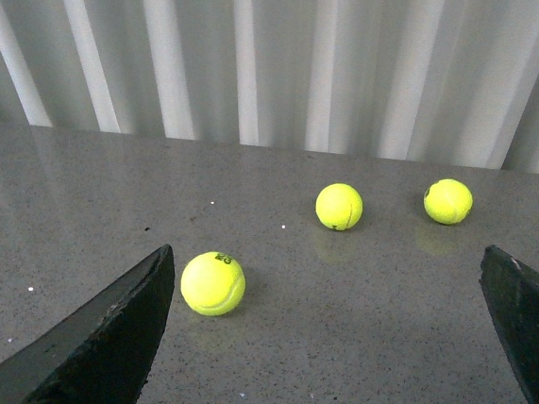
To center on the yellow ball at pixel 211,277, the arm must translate left.
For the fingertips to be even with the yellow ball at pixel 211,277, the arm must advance 0.201 metres.
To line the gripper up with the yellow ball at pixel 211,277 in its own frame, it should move 0.086 metres to the left and 0.199 metres down.
